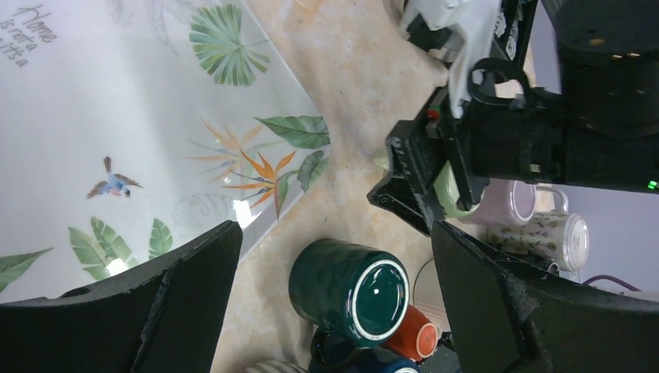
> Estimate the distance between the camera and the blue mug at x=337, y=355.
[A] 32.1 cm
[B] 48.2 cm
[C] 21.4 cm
[A]
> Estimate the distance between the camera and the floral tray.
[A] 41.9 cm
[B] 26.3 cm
[B]
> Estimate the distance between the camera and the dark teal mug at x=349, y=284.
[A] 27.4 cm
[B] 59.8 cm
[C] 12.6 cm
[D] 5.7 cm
[A]
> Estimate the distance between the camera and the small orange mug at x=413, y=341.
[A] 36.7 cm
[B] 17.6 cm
[A]
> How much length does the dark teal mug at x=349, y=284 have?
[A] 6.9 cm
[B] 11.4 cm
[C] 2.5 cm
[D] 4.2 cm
[B]
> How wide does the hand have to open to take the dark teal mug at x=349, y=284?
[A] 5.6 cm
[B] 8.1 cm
[B]
